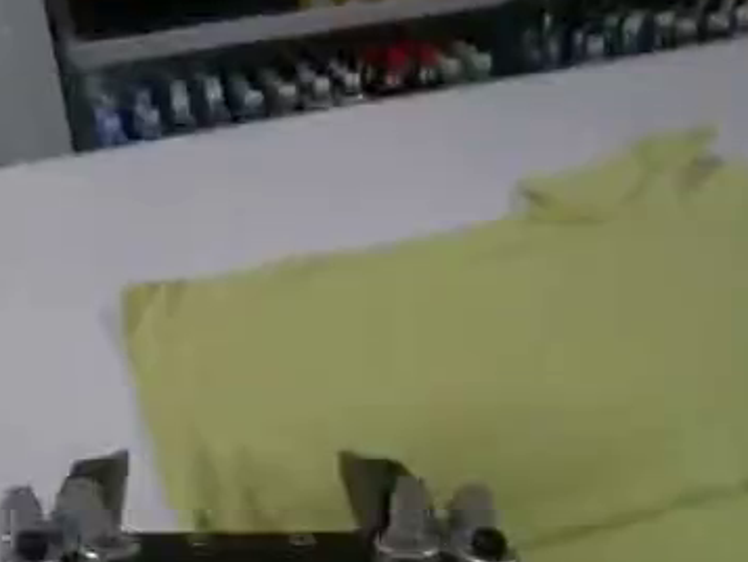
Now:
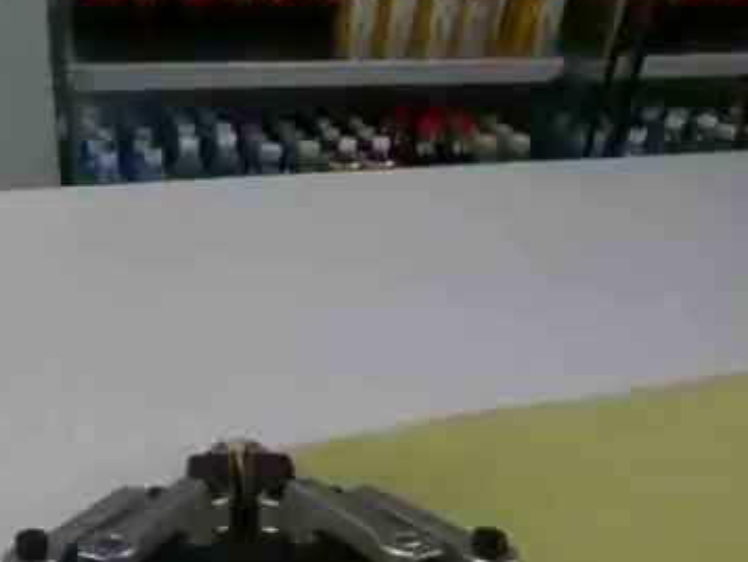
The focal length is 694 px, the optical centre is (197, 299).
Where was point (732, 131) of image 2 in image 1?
[691, 26]
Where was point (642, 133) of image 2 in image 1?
[601, 38]
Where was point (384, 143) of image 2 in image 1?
[355, 79]
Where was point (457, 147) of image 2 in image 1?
[424, 74]
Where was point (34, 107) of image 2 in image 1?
[49, 82]
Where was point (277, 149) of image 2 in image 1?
[259, 96]
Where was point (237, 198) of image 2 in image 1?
[172, 153]
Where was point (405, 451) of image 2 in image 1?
[231, 288]
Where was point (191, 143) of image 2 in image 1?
[183, 100]
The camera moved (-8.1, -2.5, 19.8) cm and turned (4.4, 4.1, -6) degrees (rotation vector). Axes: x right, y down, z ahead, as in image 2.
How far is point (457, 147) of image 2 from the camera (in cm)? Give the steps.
In image 1: (424, 74)
Lens distortion: small
Without the rotation = (424, 74) rotated by (-4.4, -4.1, 6) degrees = (385, 157)
Parallax in x = 385 - 457 = -72 px
Pixels from centre = 385 - 197 = 188 px
Depth = (focal length * move right - pixels from centre * move ahead) / parallax = (694 * (-8.1) - 188 * 19.8) / (-72) = (-5621.4 - 3722.4) / (-72) = -9343.8 / (-72) = 129.8 cm
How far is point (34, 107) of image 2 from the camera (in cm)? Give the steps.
In image 1: (49, 82)
Lens distortion: small
Without the rotation = (49, 82) rotated by (-4.4, -4.1, 6) degrees = (21, 119)
Parallax in x = 21 - 34 = -13 px
Pixels from centre = 21 - 197 = -176 px
Depth = (focal length * move right - pixels from centre * move ahead) / parallax = (694 * (-8.1) - (-176) * 19.8) / (-13) = (-5621.4 - (-3484.8)) / (-13) = -2136.6 / (-13) = 164.4 cm
